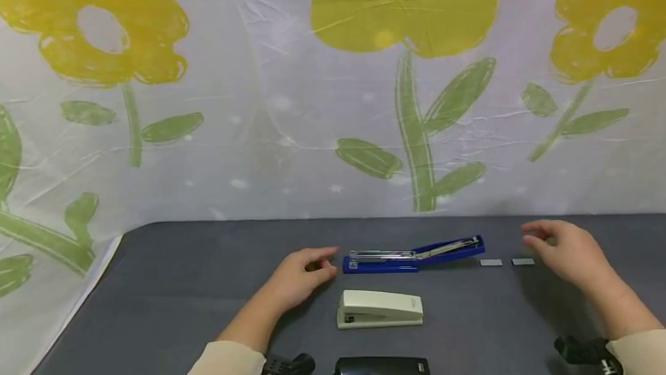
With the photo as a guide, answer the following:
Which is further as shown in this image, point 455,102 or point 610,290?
point 455,102

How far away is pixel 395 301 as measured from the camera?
564mm

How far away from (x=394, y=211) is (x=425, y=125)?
21.9 cm

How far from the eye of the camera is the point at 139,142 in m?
0.62

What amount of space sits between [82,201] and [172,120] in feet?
0.63

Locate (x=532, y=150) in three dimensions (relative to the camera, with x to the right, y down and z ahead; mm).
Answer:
(319, -64, 627)

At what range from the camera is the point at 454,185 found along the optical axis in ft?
2.27

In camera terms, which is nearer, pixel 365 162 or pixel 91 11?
pixel 91 11

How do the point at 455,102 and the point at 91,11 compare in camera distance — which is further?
the point at 455,102

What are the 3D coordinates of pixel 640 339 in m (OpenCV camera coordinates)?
(0.312, 0.170, 0.399)

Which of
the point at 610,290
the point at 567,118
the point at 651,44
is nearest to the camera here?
the point at 610,290

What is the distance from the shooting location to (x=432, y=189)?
2.307 feet

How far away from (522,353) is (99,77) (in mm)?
667

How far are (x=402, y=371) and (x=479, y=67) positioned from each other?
43.2 centimetres

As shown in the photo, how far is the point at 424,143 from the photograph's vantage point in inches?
24.15

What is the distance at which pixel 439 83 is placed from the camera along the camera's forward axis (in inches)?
20.97

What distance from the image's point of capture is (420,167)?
0.66 meters

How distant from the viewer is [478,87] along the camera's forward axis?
1.796 ft

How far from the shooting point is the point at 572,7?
459 mm

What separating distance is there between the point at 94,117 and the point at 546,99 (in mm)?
623

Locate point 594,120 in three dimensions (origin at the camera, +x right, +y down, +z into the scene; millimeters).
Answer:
(394, -112, 581)

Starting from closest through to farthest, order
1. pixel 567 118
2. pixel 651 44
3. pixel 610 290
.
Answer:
1. pixel 610 290
2. pixel 651 44
3. pixel 567 118

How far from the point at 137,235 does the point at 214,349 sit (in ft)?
1.19
